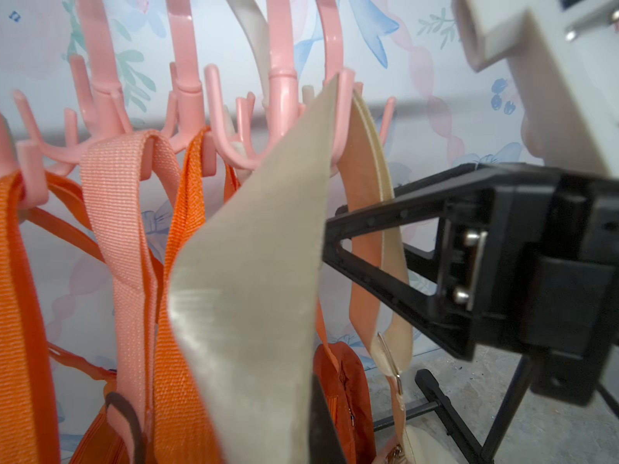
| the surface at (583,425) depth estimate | 45.2 cm |
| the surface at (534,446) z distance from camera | 43.0 cm |
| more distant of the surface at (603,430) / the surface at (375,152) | the surface at (603,430) |
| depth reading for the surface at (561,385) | 8.8 cm |
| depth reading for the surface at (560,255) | 8.5 cm |
